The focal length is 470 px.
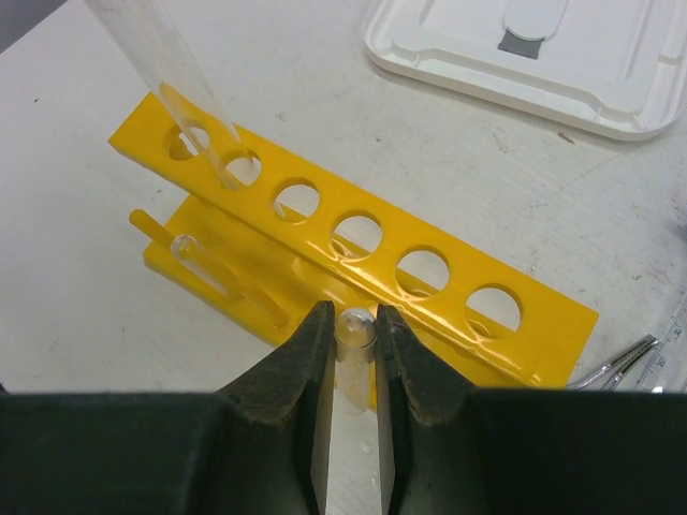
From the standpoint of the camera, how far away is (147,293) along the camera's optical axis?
0.296 metres

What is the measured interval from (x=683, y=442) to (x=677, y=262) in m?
0.290

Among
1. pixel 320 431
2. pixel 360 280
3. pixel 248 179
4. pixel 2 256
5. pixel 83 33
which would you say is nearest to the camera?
pixel 320 431

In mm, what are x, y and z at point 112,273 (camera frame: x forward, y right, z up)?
(304, -148, -10)

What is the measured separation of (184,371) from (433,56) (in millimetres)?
268

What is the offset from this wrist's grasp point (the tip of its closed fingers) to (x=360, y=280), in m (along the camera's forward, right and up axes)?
(0.037, 0.003, 0.009)

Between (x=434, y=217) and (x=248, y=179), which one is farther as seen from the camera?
(x=434, y=217)

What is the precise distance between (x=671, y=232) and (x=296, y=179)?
22.8cm

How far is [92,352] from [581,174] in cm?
32.3

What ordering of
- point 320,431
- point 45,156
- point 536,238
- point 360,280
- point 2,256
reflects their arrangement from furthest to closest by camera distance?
point 45,156 > point 2,256 > point 536,238 > point 360,280 > point 320,431

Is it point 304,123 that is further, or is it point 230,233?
point 304,123

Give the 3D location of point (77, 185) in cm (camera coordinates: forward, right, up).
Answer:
(33.0, -18.4, 5.0)

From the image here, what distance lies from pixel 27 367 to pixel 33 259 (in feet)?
0.235

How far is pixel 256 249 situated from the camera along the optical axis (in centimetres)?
27.8

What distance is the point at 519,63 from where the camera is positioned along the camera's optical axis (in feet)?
1.021

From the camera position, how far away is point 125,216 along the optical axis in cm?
31.7

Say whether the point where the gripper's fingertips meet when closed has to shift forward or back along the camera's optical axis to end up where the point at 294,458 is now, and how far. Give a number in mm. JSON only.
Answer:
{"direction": "back", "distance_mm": 93}

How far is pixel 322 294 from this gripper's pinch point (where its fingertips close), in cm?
11.8

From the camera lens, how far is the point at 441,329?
17.6 cm

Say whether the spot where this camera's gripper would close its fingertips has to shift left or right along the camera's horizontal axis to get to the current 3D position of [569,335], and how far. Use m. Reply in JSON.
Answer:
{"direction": "right", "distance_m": 0.080}

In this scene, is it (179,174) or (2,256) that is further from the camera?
(2,256)

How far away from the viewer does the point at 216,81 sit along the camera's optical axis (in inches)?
13.69

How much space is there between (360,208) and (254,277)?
4.02 inches

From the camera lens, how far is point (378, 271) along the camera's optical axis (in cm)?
18.7

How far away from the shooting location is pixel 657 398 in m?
0.033

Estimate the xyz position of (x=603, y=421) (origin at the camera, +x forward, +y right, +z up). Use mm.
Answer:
(32, 18, -12)

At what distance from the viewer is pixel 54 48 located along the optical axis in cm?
37.8
